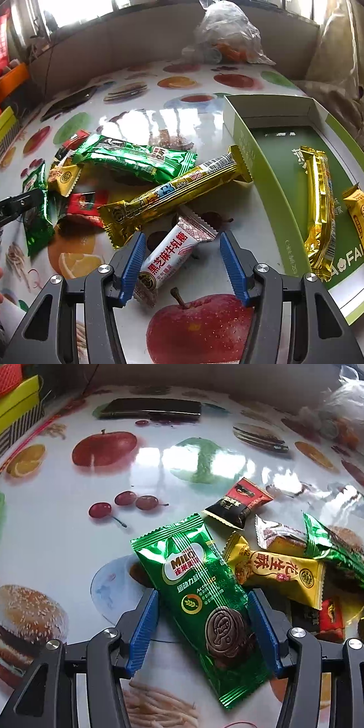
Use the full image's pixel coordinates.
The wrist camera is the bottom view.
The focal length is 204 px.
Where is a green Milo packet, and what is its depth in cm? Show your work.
Pixel: (203, 591)
Endpoints: (177, 626), (243, 589)
Size in pixels = √((243 - 177)² + (626 - 589)²) = 76 px
Real size ≈ 4.7 cm
Depth = focal length × real size / size in pixels = 204 × 4.7 / 76 = 12.6 cm
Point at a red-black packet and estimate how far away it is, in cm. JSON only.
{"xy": [238, 503], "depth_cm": 16.6}
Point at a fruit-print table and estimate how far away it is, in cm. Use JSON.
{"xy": [47, 532], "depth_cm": 13.7}
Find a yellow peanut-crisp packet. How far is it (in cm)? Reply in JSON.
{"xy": [279, 575], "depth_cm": 12.7}
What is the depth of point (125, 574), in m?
0.13
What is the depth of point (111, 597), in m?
0.12
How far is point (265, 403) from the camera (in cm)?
40.4
